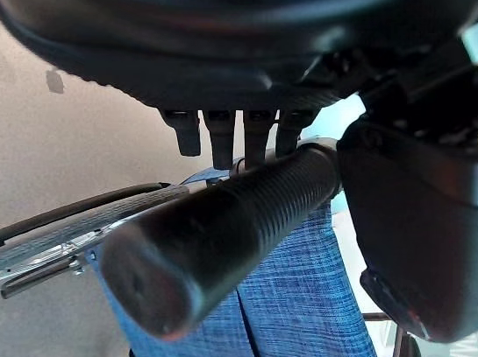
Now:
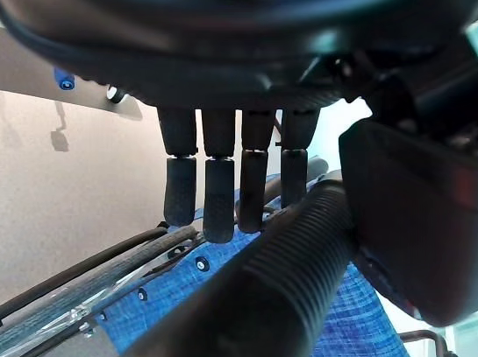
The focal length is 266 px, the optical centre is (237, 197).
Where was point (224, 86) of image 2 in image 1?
on the gripper
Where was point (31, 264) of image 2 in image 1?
[19, 203]
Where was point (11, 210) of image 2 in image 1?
[2, 146]
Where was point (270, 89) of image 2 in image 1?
on the gripper
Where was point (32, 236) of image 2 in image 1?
[22, 175]
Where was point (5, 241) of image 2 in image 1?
out of view
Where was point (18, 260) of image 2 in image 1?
[7, 197]
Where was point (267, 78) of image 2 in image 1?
on the gripper
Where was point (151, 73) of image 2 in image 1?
on the gripper
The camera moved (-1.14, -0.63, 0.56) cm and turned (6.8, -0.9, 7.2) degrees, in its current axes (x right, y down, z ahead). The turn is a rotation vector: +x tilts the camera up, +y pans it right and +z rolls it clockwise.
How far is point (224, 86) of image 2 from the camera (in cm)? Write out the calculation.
Match in image 1: it moves with the camera, so can't triangulate
Estimated depth ≈ 6.0 cm
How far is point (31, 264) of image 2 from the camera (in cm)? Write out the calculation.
Match in image 1: (19, 203)
Lens distortion: small
Corrected for the turn = (19, 203) rotated by (-6.8, 0.9, -7.2) degrees = (27, 262)
Parallax in x = 27 − 31 = -4 px, too small to triangulate
Estimated depth ≈ 62.0 cm
